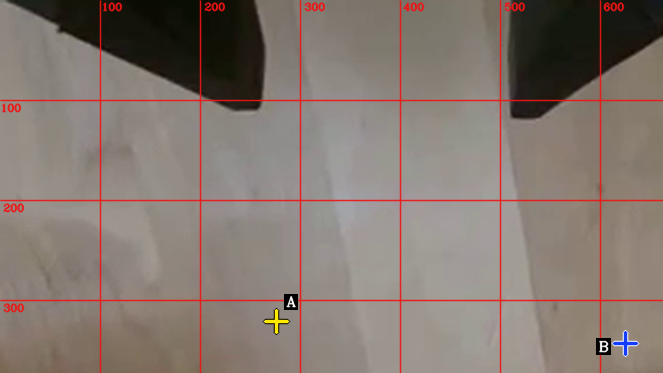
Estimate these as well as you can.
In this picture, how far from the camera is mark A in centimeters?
20.3 cm
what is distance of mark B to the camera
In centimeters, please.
19.1 cm
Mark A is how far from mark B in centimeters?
9.3 cm
